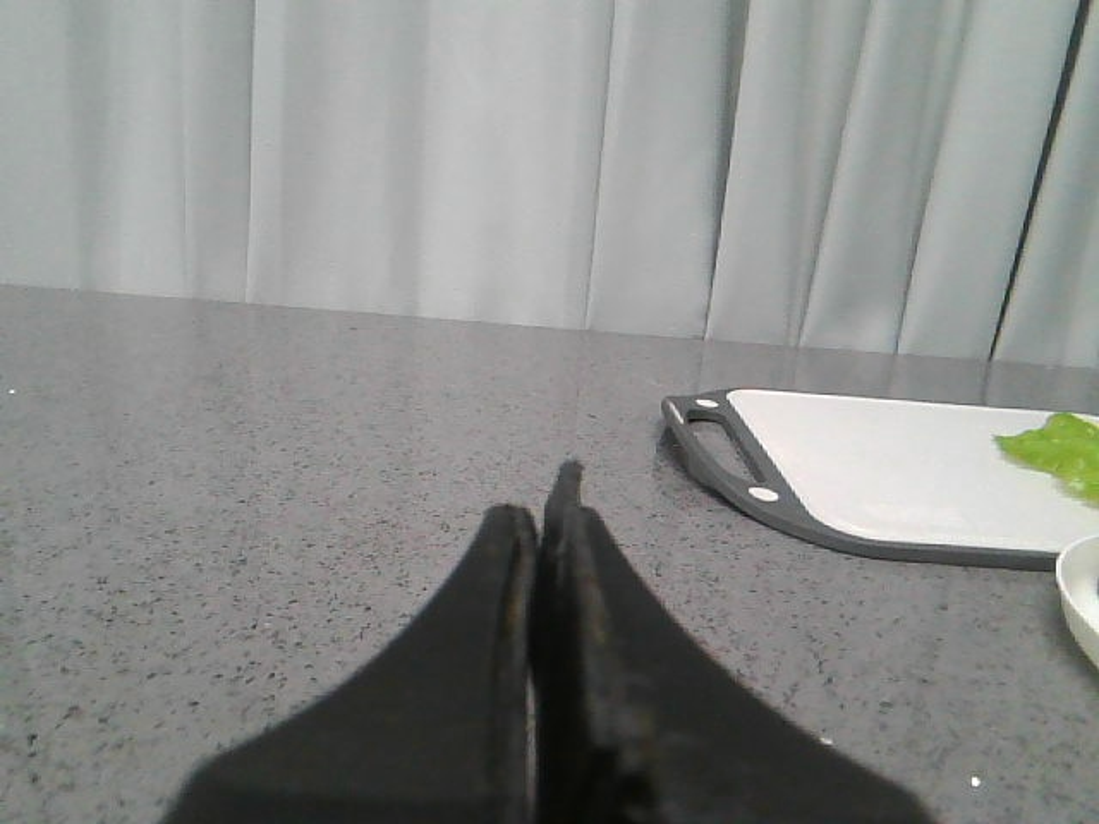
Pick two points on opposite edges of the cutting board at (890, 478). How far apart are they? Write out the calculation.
Actual size ≈ 21.4 cm
Opposite edges: (688, 463), (1061, 491)
Size in pixels = sqrt((1061 - 688)^2 + (491 - 463)^2) = 374 px
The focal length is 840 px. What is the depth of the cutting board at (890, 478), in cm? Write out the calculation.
Depth = focal length * actual size / size in pixels = 840 * 21.4 / 374 = 48.1 cm
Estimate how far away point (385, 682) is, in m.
0.073
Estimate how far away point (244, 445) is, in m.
0.461
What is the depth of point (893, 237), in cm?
79.2
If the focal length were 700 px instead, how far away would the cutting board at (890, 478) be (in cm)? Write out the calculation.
Depth = focal length * actual size / size in pixels = 700 * 21.4 / 374 = 40.1 cm
